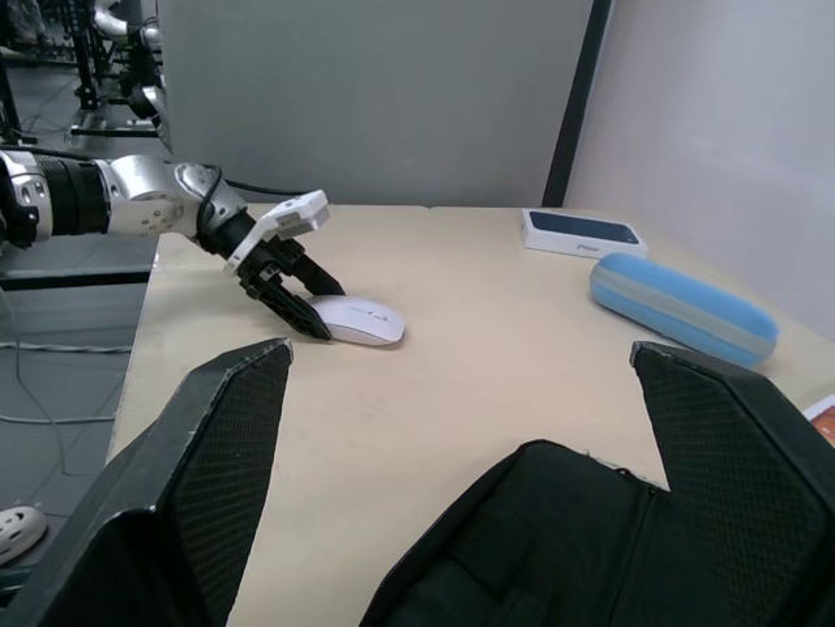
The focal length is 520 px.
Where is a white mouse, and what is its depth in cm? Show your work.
Location: (360, 320)
Edge pixels: (319, 314), (403, 328)
Span in the image = sqrt((403 - 319)**2 + (328 - 314)**2) = 85 px
Physical span ~ 7.8 cm
Depth = focal length * physical span / span in the image = 520 * 7.8 / 85 = 47.7 cm
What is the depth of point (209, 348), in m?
0.414
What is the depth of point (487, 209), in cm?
85.1
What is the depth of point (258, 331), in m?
0.446
